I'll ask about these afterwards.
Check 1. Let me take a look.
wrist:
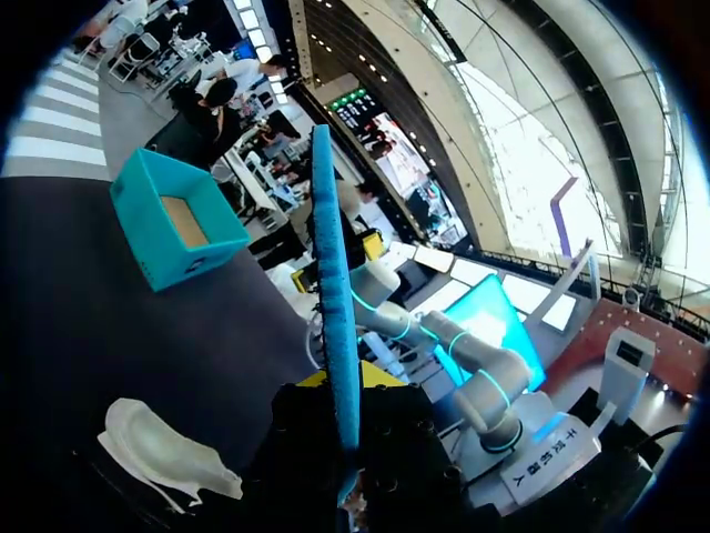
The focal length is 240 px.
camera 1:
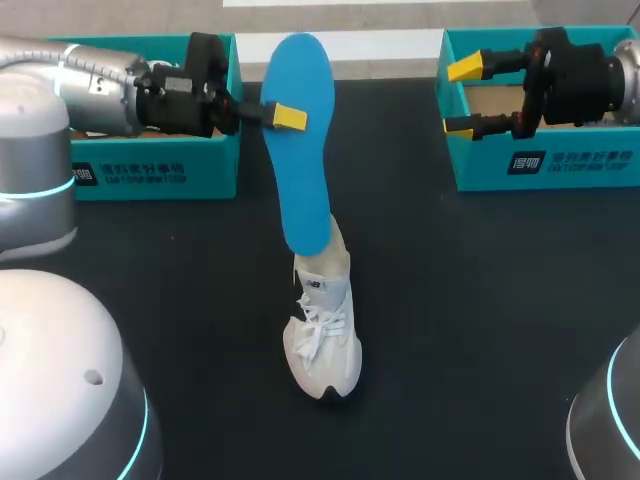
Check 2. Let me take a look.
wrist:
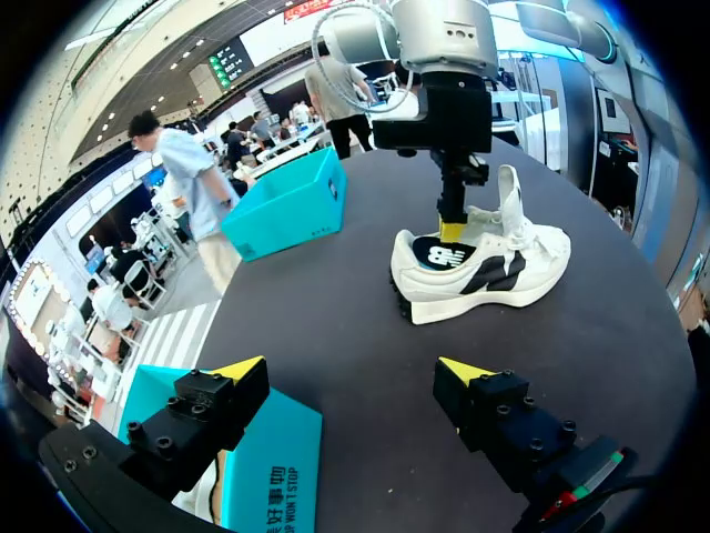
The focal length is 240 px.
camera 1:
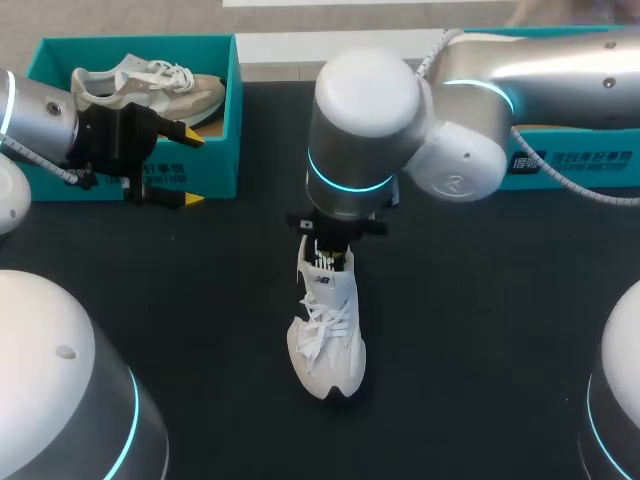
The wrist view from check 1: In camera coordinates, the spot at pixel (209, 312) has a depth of 50 centimetres.
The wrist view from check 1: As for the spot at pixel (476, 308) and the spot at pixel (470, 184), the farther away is the spot at pixel (470, 184).
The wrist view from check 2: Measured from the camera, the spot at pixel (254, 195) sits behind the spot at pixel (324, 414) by 47 centimetres.
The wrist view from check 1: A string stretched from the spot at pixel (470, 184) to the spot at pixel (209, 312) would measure 611 centimetres.
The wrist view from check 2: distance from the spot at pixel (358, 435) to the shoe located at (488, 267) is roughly 25 centimetres
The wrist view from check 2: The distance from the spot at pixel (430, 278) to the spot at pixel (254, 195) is 69 centimetres.
